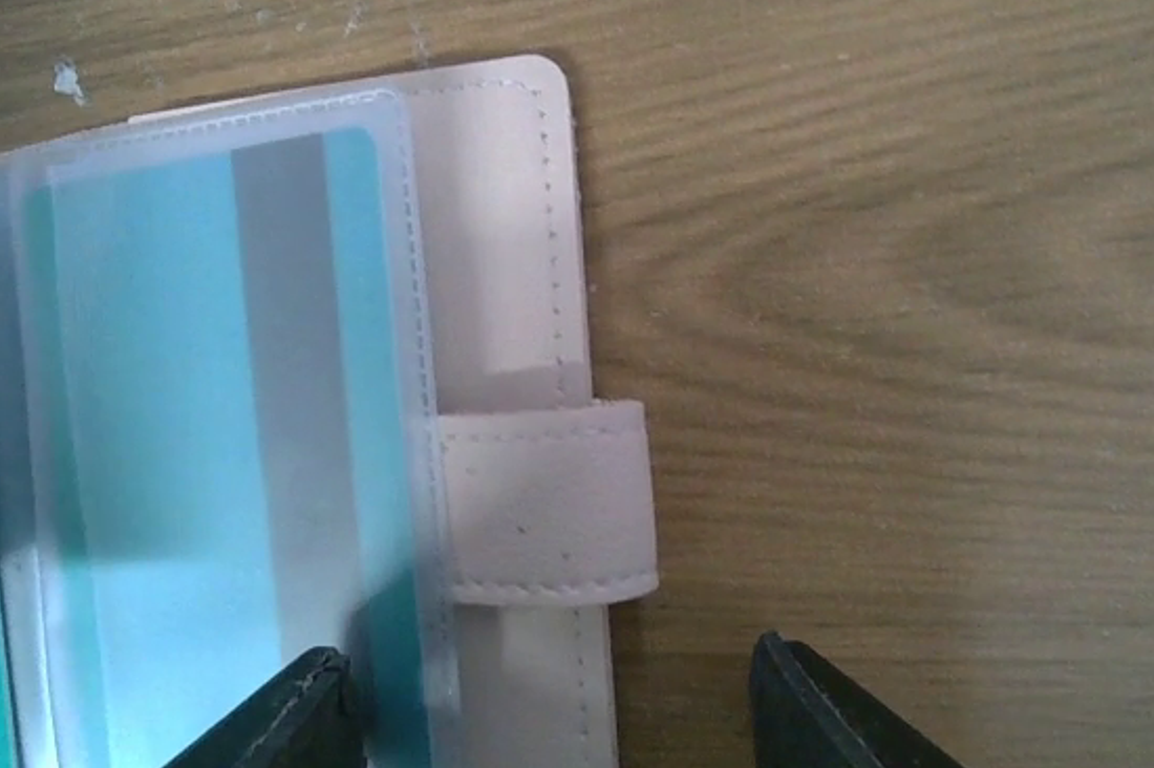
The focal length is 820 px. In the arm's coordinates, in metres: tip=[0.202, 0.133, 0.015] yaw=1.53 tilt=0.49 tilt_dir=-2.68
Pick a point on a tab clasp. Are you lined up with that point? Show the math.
Tab clasp: pixel (540, 504)
Going straight down, the gripper lands at: (562, 686)
Error right in the image: about -0.001 m
Error up in the image: about 0.023 m
Image right, in the arm's axes = (cos(yaw), sin(yaw)) = (cos(1.53), sin(1.53)) = (0.041, 0.999)
Image up, in the arm's axes = (-sin(yaw), cos(yaw)) = (-0.999, 0.041)
Move = error right * image right + error up * image up = -0.001 * (0.041, 0.999) + 0.023 * (-0.999, 0.041) = (-0.023, 0.000) m
Target = tip + move = (0.202, 0.133) + (-0.023, 0.000) = (0.179, 0.133) m
Distance to move = sqrt((-0.023)^2 + 0.000^2) = 0.023 m
Lined up (within 0.02 m)? 0.023 >= 0.02, so no
